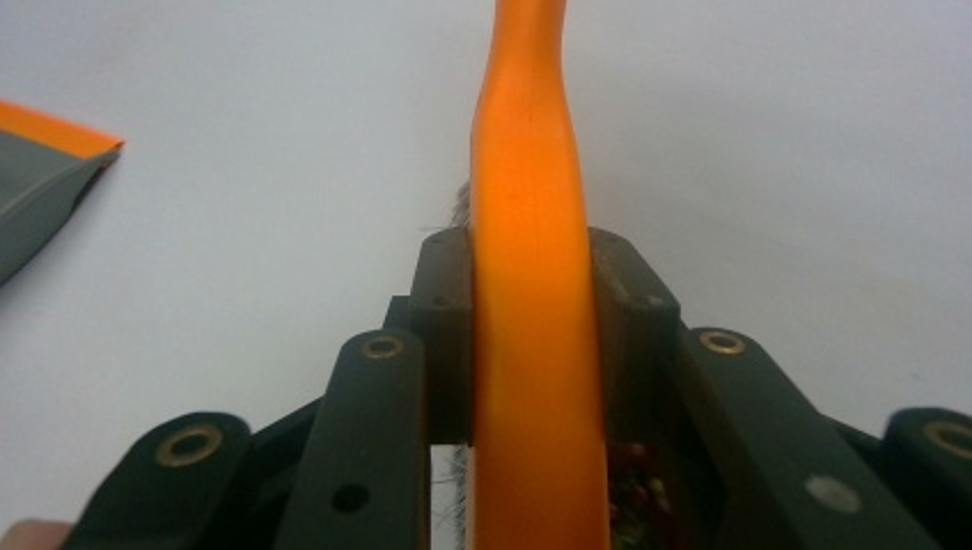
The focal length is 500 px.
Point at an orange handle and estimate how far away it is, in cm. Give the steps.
Pixel: (532, 344)
Edges: (475, 275), (590, 274)
Size in pixels = √((590 − 475)² + (275 − 274)²) = 115 px
Actual size ≈ 1.9 cm
Depth = focal length × actual size / size in pixels = 500 × 1.9 / 115 = 8.3 cm
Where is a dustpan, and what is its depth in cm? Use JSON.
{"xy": [44, 173], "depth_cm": 22.2}
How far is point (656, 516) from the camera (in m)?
0.106
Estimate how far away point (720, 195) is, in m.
0.152
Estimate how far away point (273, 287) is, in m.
0.183
